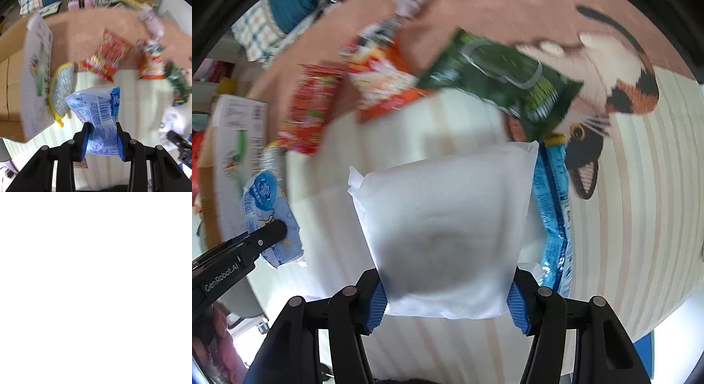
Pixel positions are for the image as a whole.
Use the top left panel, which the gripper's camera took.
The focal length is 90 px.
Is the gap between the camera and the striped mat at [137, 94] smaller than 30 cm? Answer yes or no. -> yes
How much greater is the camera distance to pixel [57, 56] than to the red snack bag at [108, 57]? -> 2.8 cm
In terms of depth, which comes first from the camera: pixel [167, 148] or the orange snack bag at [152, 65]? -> the orange snack bag at [152, 65]
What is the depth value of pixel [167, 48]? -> 19.2 cm
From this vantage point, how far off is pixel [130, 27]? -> 19.3 cm
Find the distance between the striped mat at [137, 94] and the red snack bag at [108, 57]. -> 10.8 cm
